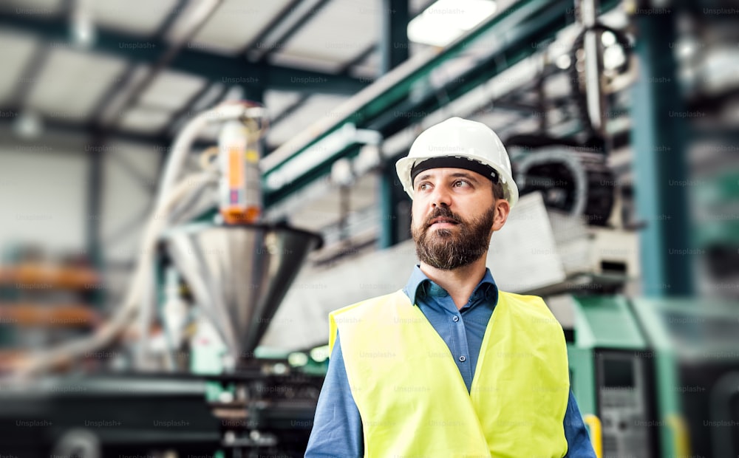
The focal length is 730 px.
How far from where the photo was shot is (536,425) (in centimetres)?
162

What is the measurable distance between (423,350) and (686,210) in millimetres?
3954

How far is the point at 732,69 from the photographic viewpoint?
7.86 metres

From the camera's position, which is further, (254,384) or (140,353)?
(140,353)

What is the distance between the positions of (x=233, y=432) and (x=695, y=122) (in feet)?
17.4

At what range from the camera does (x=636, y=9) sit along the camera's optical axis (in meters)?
5.23

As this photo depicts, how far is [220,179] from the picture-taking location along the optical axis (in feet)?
17.9

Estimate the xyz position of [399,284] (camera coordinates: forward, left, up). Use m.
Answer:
(4.63, -0.19, -0.35)

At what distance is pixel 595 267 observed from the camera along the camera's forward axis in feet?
12.5

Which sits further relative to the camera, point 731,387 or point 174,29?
point 174,29

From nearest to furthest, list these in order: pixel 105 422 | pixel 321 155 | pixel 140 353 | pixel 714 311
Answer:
pixel 105 422
pixel 714 311
pixel 140 353
pixel 321 155

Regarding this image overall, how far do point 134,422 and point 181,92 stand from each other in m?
6.37

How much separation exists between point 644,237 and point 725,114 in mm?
4040

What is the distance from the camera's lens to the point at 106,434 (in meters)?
3.82

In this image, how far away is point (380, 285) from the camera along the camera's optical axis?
4.93m

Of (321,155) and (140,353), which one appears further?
(321,155)

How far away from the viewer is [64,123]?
1039 cm

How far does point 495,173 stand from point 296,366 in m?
4.19

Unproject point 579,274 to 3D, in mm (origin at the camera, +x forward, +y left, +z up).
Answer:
(3715, -1059, -230)

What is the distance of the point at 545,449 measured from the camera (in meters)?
1.60

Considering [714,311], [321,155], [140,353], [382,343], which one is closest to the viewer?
[382,343]

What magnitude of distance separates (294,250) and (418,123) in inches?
72.1

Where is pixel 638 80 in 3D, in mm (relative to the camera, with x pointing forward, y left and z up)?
(5336, -1951, 1081)
